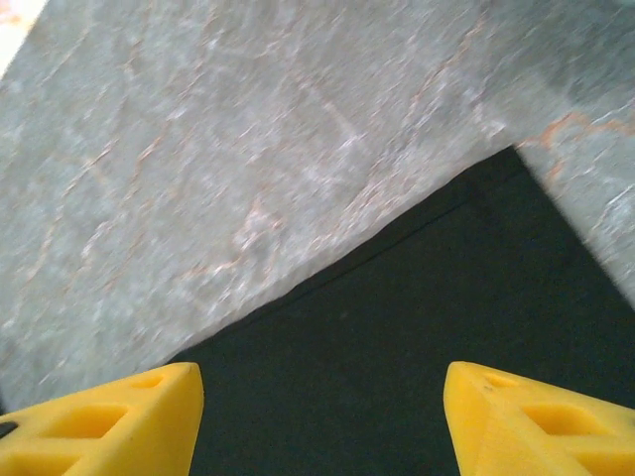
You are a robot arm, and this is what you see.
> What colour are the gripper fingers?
The gripper fingers are yellow.
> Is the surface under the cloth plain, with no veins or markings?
No, the surface has a marbled look with white and orange-brown veins running through it.
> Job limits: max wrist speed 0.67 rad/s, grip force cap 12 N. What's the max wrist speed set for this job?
The max wrist speed is 0.67 rad/s.
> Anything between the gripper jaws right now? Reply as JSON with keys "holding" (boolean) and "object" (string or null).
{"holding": false, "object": null}
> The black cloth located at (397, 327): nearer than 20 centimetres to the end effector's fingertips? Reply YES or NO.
YES
